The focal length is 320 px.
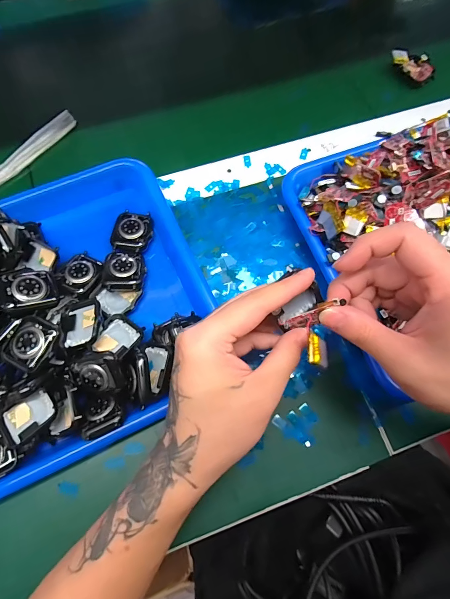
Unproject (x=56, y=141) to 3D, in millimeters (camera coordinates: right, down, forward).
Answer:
(-195, -184, 373)

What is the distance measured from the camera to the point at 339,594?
0.304 m

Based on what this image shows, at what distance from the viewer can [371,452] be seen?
28.0 cm

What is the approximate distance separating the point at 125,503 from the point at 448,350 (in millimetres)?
206

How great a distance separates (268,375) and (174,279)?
161 mm

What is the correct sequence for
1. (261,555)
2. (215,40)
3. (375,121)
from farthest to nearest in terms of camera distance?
(215,40) → (375,121) → (261,555)

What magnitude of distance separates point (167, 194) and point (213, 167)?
2.43 inches

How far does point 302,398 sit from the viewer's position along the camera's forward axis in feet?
0.967

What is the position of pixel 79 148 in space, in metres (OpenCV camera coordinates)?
(-0.177, -0.184, 0.393)

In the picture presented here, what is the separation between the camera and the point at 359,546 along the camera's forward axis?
0.295 m

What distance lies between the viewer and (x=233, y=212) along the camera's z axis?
1.144 feet

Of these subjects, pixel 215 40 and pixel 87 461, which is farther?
pixel 215 40

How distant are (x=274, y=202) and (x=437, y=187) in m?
0.150

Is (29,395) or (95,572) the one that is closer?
(95,572)

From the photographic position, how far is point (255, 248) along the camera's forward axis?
33.6 centimetres

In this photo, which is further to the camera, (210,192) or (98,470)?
(210,192)

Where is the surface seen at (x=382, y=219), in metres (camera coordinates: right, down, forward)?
(0.136, -0.070, 0.278)

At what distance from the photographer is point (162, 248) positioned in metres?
0.326

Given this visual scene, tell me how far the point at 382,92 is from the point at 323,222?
240 millimetres

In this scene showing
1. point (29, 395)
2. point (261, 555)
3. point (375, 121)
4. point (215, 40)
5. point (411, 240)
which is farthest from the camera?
point (215, 40)

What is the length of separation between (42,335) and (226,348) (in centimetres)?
16.7

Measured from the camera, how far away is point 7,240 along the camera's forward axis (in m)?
0.283

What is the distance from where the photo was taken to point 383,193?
281 millimetres
